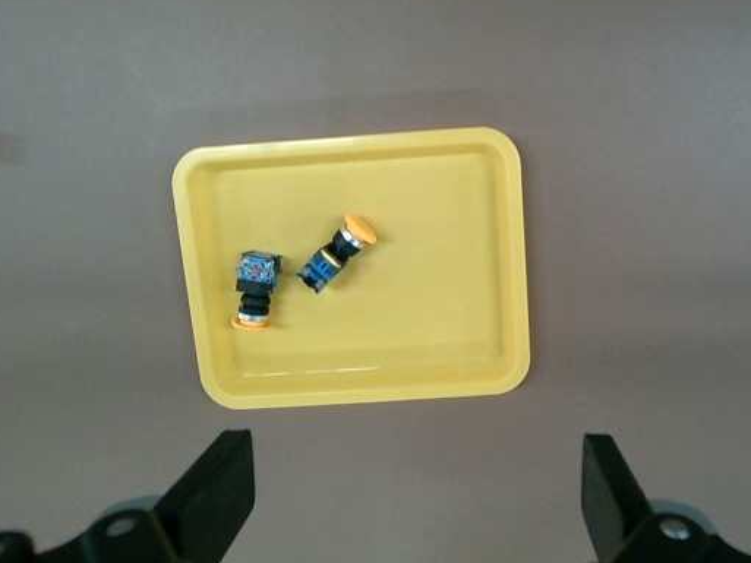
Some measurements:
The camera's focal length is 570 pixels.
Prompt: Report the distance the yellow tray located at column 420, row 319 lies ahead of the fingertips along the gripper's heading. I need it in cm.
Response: 41.7 cm.

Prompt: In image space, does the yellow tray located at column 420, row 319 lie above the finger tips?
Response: Yes.

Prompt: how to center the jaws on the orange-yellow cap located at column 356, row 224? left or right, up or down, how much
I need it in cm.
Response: Left by 8.6 cm, up by 3.2 cm.

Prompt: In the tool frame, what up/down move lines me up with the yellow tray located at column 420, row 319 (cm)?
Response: Down by 6.9 cm.

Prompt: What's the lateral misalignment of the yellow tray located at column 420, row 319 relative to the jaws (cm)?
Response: Left by 2.8 cm.

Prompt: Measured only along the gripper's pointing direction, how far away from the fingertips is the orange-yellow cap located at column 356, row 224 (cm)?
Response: 38.7 cm.

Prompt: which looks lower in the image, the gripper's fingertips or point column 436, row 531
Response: Point column 436, row 531.

